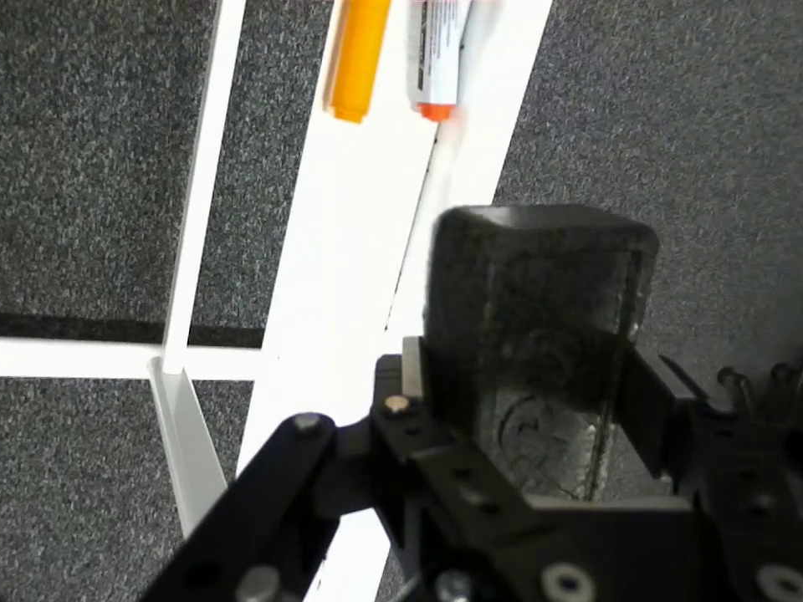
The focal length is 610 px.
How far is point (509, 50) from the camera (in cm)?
27.0
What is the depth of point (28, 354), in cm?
84.5
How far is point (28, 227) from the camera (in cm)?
83.7
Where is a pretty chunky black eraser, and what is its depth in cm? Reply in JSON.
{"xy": [541, 309], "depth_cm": 14.5}
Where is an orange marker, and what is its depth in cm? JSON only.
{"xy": [361, 63], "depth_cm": 24.5}
